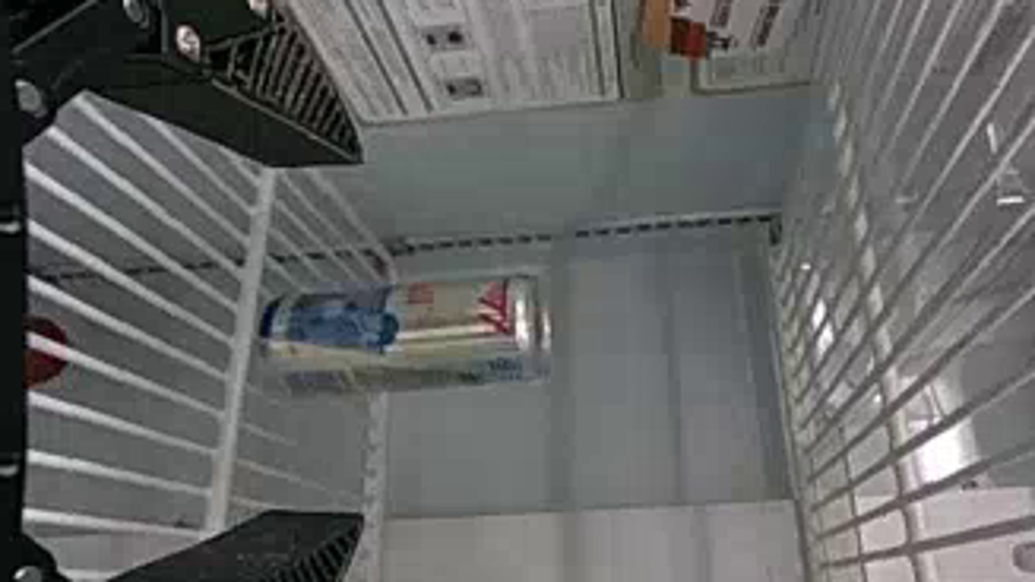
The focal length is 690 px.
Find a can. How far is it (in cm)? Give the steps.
Pixel: (432, 333)
Opposite edges: (260, 346), (544, 327)
Span in pixels = sqrt((544 - 260)**2 + (346 - 327)**2) = 285 px
Actual span ~ 13.3 cm
Depth = focal length * actual span / span in pixels = 690 * 13.3 / 285 = 32.2 cm
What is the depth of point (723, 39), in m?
0.32
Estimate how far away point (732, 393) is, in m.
0.47
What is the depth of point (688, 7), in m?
0.30
